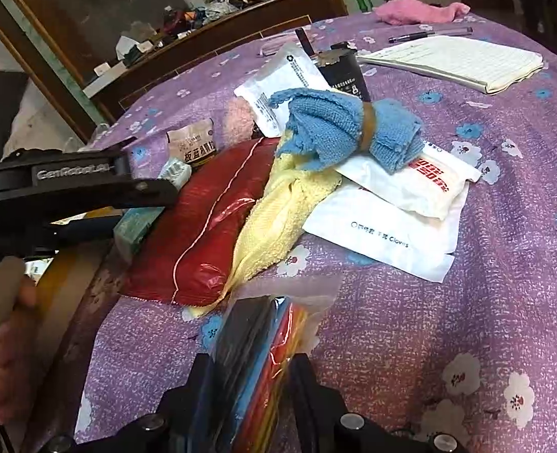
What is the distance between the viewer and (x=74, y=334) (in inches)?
7.97

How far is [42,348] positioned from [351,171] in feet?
0.82

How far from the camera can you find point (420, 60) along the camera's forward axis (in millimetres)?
308

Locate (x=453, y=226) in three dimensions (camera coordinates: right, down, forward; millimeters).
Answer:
(88, -3, 141)

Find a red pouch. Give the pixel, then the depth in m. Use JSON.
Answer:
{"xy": [203, 227], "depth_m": 0.179}

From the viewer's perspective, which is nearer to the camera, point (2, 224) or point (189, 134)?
point (2, 224)

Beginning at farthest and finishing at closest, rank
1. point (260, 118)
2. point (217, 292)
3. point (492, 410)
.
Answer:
point (260, 118) → point (217, 292) → point (492, 410)

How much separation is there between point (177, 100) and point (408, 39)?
1.404 ft

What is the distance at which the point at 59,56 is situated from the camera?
44.11 inches

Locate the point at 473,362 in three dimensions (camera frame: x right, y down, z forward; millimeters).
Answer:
(77, 48, 96)

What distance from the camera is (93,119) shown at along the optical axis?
1522 millimetres

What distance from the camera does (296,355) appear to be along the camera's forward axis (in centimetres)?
10.6

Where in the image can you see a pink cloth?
(418, 10)

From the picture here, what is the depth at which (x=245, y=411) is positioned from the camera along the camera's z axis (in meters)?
0.10

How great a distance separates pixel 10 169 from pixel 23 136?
186.6cm

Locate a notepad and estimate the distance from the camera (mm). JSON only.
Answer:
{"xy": [459, 60], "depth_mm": 279}

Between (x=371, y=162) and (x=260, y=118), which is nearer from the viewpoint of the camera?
(x=371, y=162)

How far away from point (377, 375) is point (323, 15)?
129.4 centimetres

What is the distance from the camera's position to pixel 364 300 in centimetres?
13.8

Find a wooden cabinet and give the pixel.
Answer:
[153,11]

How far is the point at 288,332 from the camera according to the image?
117 mm
